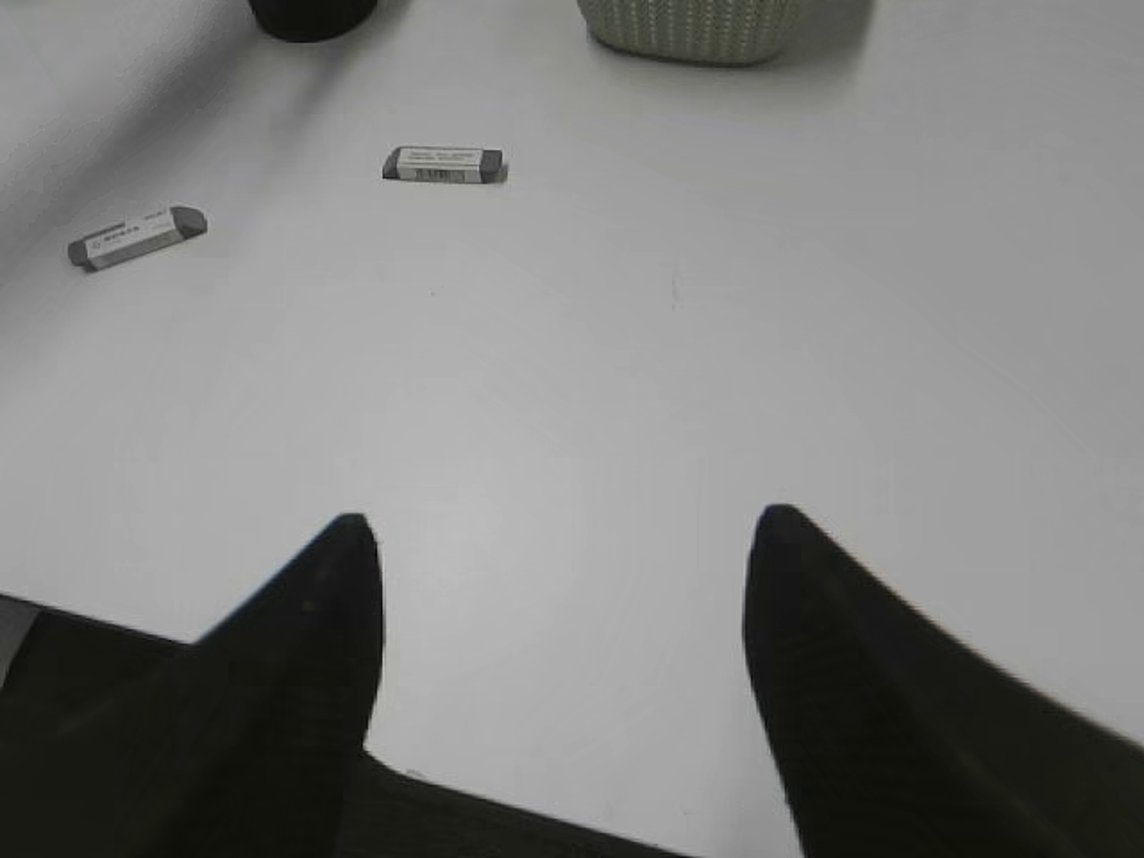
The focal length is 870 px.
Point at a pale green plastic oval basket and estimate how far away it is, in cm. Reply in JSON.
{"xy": [692, 31], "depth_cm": 47.1}
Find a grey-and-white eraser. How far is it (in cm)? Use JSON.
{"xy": [129, 240], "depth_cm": 43.9}
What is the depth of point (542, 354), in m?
0.403
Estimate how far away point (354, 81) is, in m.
0.505
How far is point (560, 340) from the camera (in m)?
0.406
